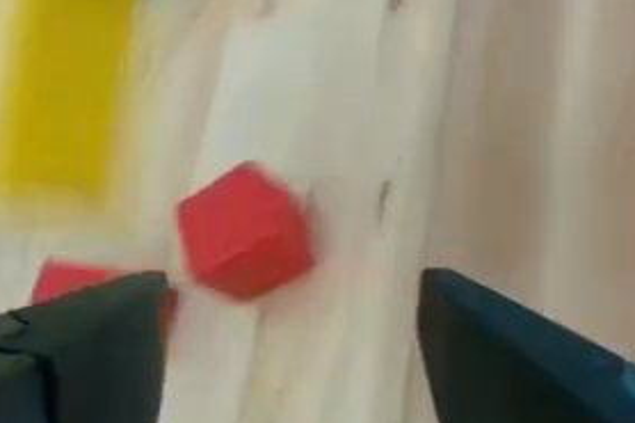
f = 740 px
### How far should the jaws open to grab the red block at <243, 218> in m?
About 0.040 m

